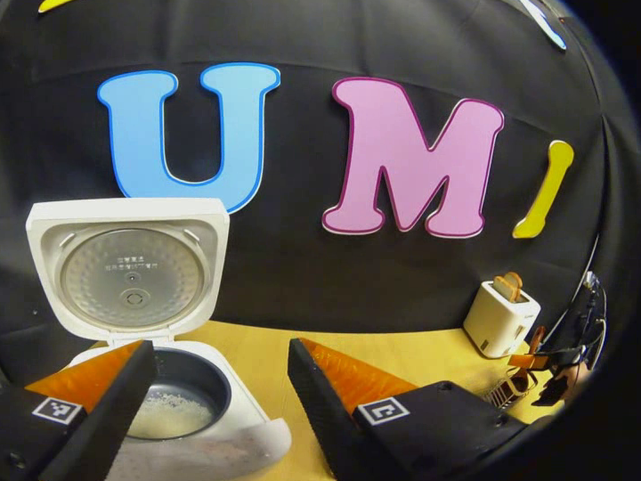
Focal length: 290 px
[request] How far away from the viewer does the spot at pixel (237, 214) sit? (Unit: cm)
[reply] It's 48.1 cm away.
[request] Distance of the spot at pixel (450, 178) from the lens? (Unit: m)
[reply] Somewhere near 0.493 m.
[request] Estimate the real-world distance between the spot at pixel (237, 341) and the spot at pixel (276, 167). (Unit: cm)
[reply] roughly 46.0 cm
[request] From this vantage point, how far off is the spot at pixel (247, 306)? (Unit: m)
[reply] I'd estimate 0.607 m.
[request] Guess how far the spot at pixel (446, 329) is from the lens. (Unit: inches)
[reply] The spot at pixel (446, 329) sits about 28.2 in away.
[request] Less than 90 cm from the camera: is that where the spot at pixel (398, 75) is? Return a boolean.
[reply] true
